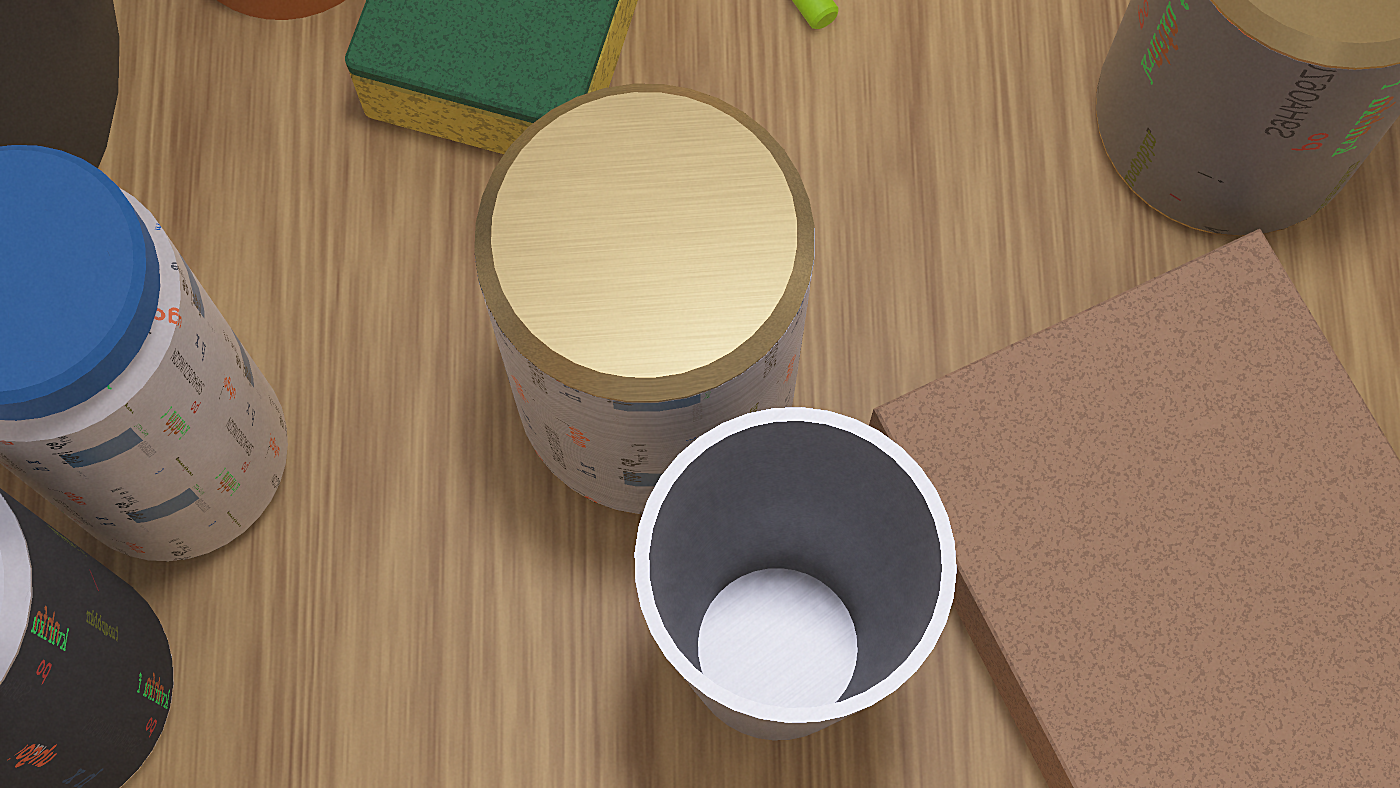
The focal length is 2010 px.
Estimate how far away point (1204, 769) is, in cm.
48.0
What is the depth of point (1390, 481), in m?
0.50
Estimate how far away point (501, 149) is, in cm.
55.3
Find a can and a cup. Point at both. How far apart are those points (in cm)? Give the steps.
Can: pixel (643, 280), depth ~ 43.0 cm
Cup: pixel (794, 569), depth ~ 51.9 cm
Difference in the image plane ~ 7.8 cm
Depth difference = 51.9 - 43.0 = 8.9 cm
Straight-line distance = sqrt(difference in the image plane**2 + depth difference**2) = sqrt(7.8**2 + 8.9**2) = 11.8 cm
